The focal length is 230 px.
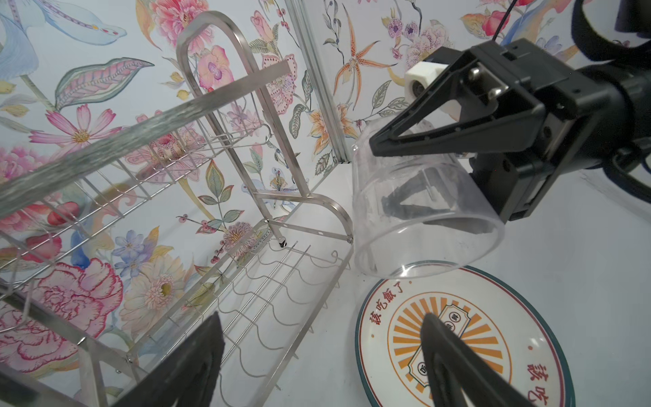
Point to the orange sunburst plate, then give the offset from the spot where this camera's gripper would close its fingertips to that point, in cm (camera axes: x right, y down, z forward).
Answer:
(483, 341), offset (18.1, 9.9, 16.2)

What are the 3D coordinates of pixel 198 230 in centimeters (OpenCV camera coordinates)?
(-28.4, 7.1, 52.6)

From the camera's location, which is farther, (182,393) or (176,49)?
(176,49)

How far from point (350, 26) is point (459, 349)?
0.729 meters

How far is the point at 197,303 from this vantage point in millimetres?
516

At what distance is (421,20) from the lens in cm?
52.9

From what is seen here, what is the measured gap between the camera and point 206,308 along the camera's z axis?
0.492 meters

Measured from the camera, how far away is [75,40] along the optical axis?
365 millimetres

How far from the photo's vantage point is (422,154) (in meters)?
0.133

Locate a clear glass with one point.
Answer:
(422,211)

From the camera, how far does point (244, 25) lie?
0.575 metres

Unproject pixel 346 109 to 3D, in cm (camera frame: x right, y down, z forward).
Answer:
(8.1, -27.8, 77.2)

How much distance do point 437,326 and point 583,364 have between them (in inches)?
11.25

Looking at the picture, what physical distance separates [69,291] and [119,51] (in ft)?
1.288

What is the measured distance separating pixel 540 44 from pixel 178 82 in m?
0.729

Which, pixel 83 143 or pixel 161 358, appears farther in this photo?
pixel 161 358

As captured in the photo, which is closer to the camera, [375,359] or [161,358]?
[375,359]

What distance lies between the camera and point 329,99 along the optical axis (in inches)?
30.42

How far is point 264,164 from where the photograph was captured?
658mm
